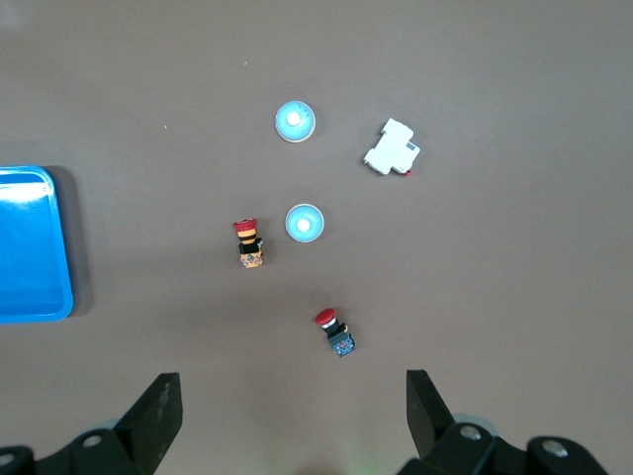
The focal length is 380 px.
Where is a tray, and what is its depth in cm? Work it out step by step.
Location: (36, 294)
Opposite edges: (36, 166), (36, 321)
Size in pixels = 321 − 166 = 155 px
Physical size ≈ 26.2 cm
Distance = focal length × physical size ÷ size in pixels = 380 × 26.2 ÷ 155 = 64.2 cm
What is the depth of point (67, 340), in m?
0.69
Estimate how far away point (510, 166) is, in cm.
61.9
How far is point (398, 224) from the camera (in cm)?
64.1
